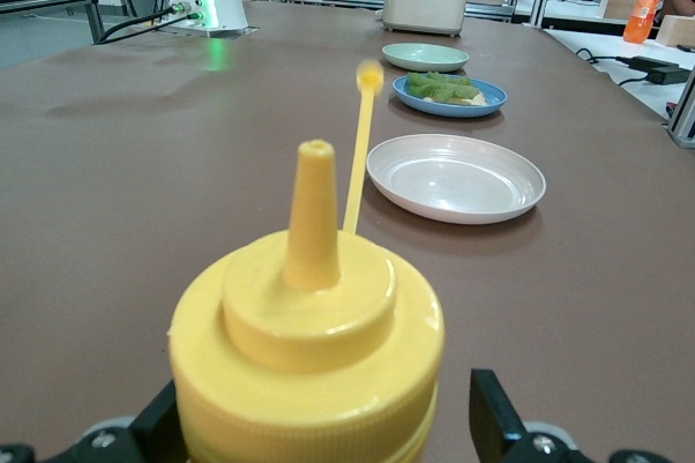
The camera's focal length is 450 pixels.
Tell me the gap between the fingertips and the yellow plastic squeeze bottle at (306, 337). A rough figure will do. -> Estimated at 9 centimeters.
